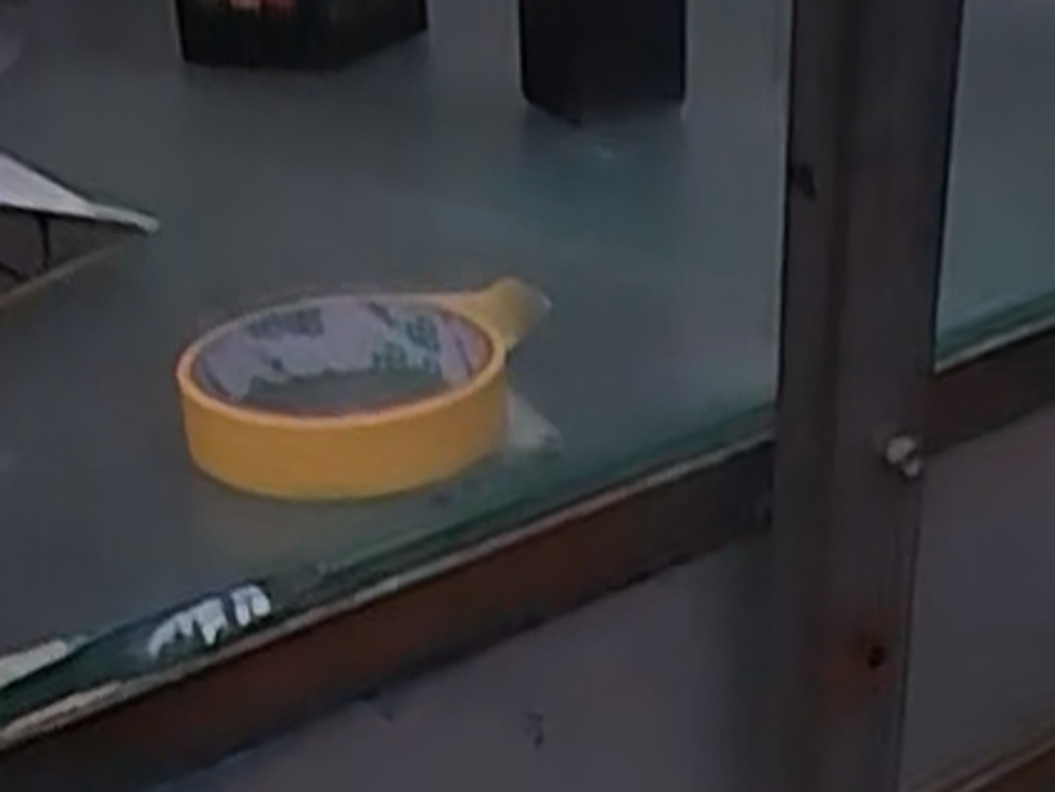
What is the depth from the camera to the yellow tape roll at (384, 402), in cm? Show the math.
Edges: (178, 358), (536, 325)
True size across the line of sight ~ 9.5 cm
Size in the image = sqrt((536 - 178)**2 + (358 - 325)**2) = 360 px
Focal length ~ 1880 px
Distance from the camera = focal length * true size / size in the image = 1880 * 9.5 / 360 = 49.6 cm
